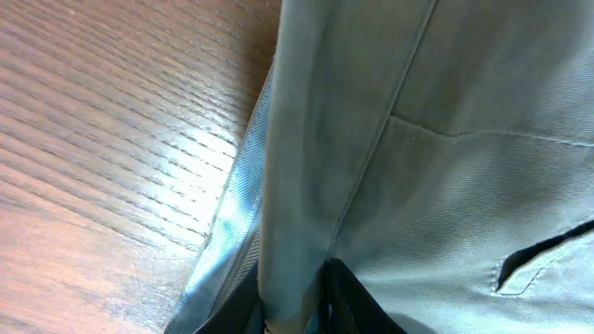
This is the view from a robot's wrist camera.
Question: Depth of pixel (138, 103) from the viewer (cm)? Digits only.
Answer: 12

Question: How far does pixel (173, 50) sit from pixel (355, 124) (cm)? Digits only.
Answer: 7

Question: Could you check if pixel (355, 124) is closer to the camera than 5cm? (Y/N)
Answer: N.

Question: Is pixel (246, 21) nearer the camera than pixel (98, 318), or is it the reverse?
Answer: pixel (246, 21)

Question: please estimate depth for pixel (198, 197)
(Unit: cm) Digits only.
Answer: 13

